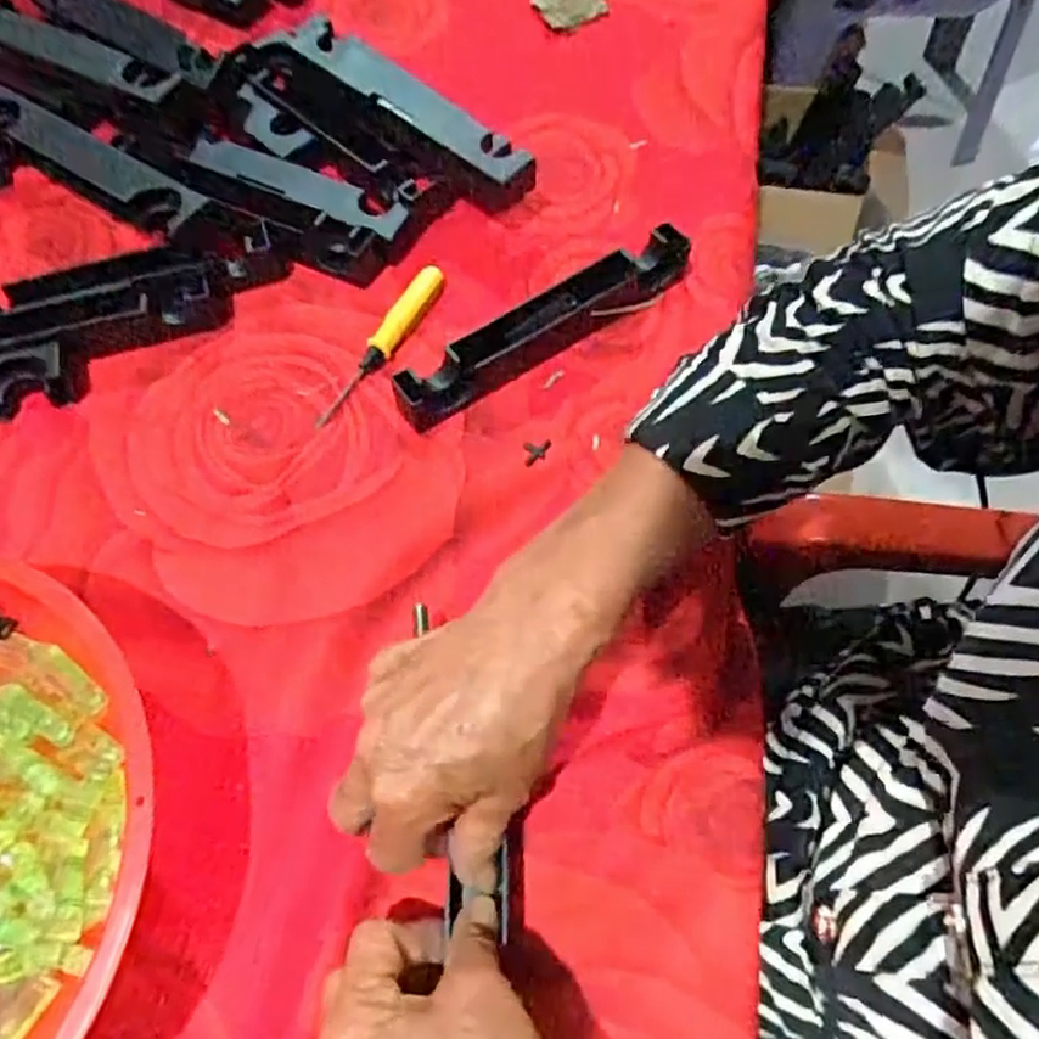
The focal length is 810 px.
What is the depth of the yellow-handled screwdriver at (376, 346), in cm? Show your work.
Edge pixels: (440, 268), (318, 427)
Physical size parallel to the image plane ~ 11.5 cm
Size in the image = sqrt((440 - 318)**2 + (427 - 268)**2) = 200 px
Depth = focal length * physical size / size in the image = 810 * 11.5 / 200 = 46.6 cm
